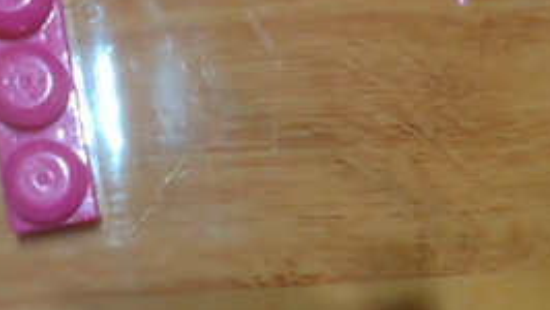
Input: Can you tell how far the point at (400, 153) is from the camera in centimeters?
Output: 36.9 cm
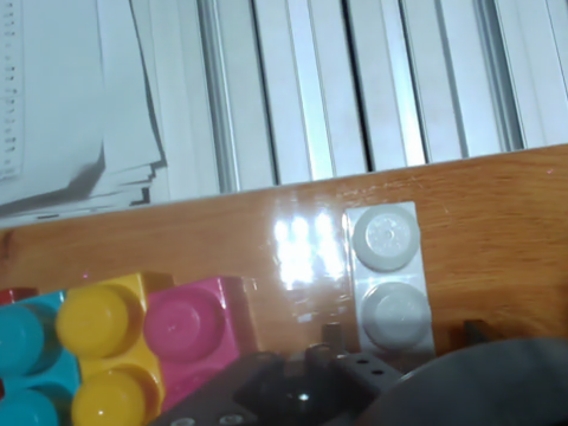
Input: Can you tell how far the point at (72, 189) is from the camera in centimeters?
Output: 25.3 cm
